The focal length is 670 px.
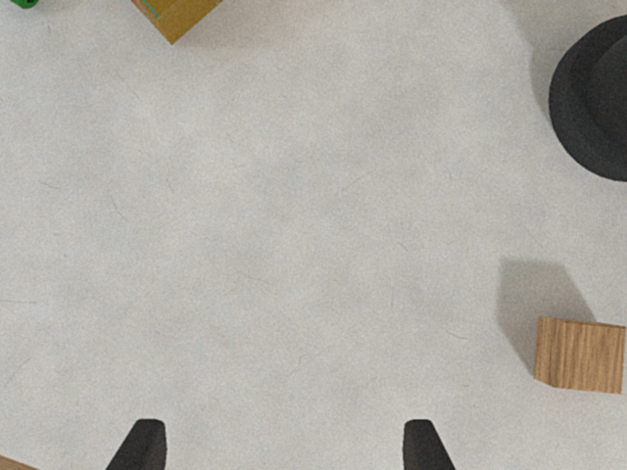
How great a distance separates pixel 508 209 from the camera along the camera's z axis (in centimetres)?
37.4

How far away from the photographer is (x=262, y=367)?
0.37 m

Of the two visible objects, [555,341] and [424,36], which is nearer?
[555,341]

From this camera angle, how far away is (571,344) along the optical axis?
336 mm

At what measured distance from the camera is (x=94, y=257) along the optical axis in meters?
0.37

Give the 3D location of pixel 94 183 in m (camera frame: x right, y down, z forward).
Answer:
(-0.121, -0.028, 0.372)

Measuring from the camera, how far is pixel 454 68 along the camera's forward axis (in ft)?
1.24

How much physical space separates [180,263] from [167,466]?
10.9 centimetres

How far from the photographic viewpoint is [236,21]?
1.243 ft

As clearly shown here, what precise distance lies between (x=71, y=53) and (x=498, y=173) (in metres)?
0.25

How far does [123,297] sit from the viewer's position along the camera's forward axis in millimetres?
369

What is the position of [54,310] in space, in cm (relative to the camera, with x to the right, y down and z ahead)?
(-14.1, 4.1, 36.8)

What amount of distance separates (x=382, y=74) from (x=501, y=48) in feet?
0.23

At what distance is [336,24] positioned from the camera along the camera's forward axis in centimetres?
37.9

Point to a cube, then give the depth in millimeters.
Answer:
[580, 354], 336 millimeters

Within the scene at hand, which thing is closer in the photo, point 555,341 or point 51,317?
point 555,341

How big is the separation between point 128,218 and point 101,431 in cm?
11.6
